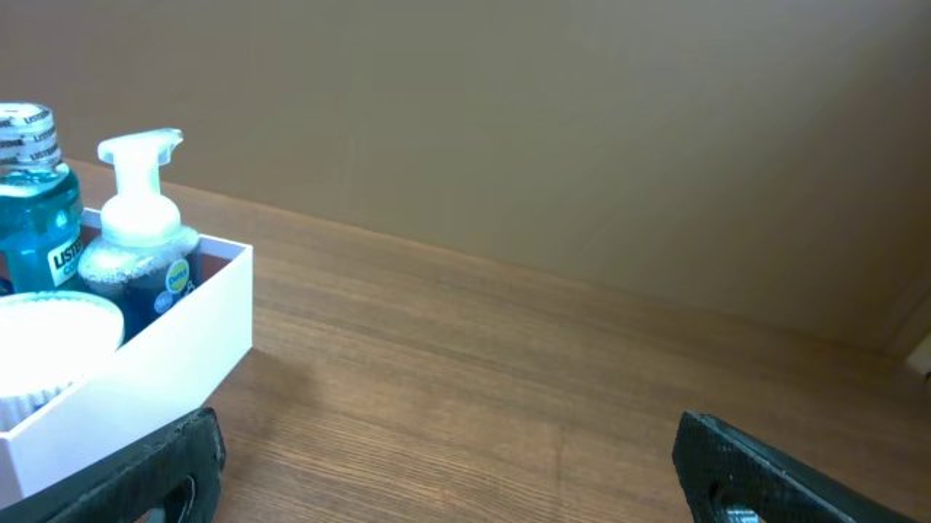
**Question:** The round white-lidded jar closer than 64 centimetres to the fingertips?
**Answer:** Yes

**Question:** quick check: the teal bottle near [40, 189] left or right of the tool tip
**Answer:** left

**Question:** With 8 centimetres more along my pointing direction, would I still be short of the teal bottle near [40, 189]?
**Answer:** Yes

